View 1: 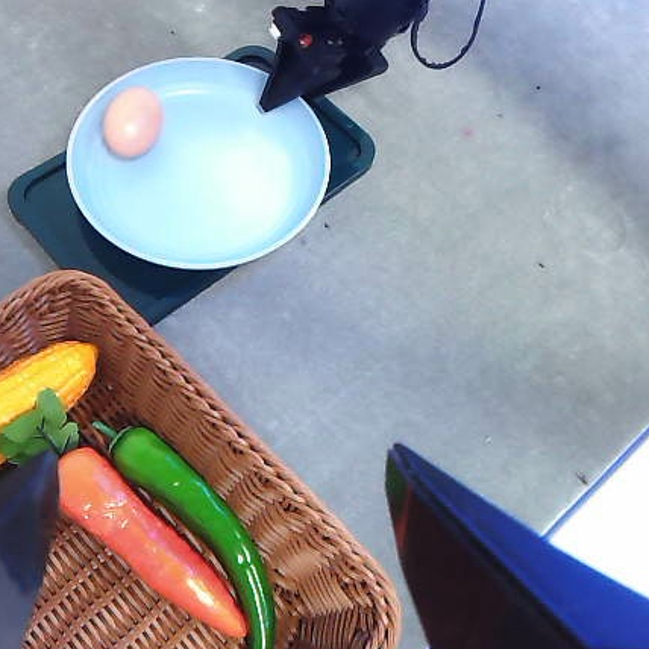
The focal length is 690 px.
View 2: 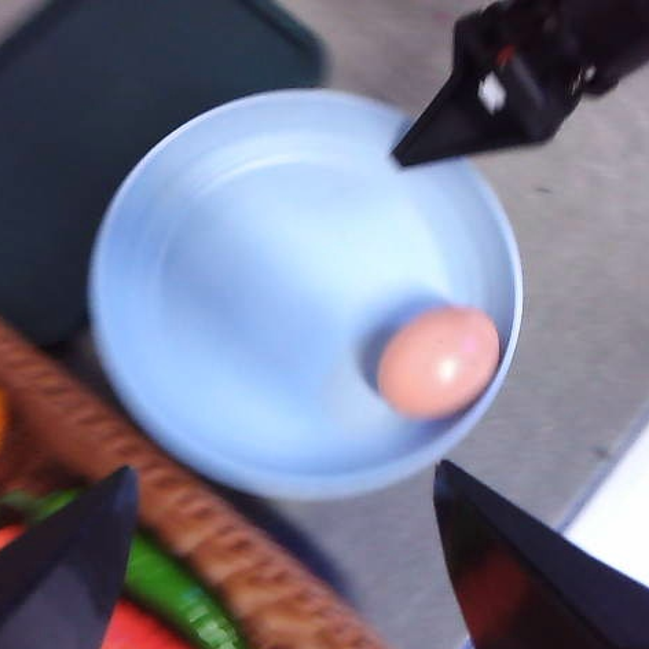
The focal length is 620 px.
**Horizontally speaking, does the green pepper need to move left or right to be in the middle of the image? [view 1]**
right

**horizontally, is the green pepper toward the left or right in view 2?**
left

